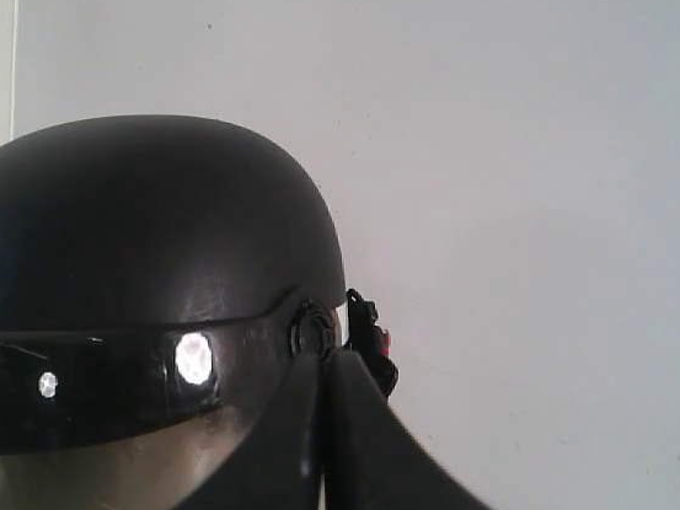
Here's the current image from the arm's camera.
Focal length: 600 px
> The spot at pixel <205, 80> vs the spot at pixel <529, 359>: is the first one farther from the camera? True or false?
true
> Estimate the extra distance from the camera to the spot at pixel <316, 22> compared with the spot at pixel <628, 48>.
About 16.2cm.
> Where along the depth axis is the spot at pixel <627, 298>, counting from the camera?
62.0cm, roughly.
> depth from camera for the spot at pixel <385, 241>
About 74.3cm from the camera.
